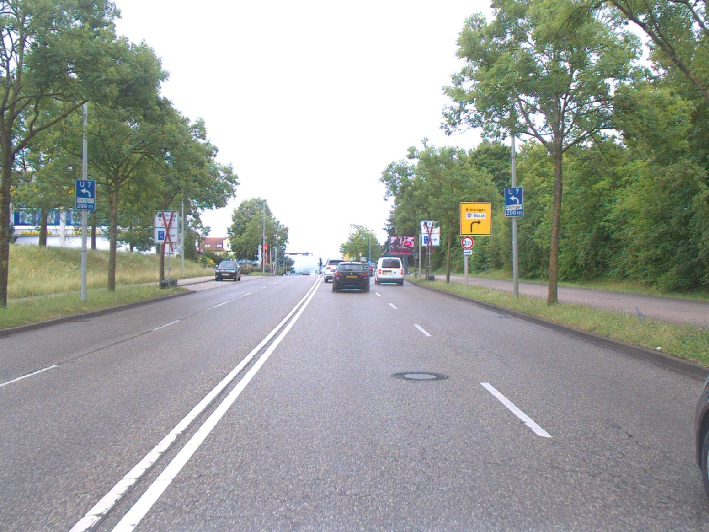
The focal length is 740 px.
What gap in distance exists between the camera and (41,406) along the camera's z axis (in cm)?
815

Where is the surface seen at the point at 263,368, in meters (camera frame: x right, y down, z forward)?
(-1.27, 1.37, 10.36)

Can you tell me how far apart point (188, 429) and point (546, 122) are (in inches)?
713

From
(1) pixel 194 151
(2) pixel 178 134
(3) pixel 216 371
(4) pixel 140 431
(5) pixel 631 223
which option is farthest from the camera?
(5) pixel 631 223

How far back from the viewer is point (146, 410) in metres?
7.72

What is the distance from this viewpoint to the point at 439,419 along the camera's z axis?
23.5ft

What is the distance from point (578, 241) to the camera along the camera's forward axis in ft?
133

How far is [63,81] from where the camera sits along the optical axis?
20772 mm

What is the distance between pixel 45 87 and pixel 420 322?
36.7 ft

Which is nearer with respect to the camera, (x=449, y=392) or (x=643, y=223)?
(x=449, y=392)

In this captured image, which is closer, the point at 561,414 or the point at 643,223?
the point at 561,414

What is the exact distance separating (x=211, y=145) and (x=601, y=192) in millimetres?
22437

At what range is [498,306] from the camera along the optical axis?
24554 millimetres

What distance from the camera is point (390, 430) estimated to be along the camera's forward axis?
682cm

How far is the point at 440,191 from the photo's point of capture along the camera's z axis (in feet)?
133

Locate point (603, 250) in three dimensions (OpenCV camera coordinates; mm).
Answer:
(13044, -744, 38446)

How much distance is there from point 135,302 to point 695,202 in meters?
20.5

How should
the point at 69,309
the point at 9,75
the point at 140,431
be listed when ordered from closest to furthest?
the point at 140,431, the point at 9,75, the point at 69,309

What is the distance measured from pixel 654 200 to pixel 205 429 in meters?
29.4

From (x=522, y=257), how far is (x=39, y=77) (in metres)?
38.1

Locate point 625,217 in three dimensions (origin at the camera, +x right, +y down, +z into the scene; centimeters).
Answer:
(1318, -228, 3570)

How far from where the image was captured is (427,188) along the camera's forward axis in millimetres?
40620

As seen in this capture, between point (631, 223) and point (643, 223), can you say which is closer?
point (643, 223)
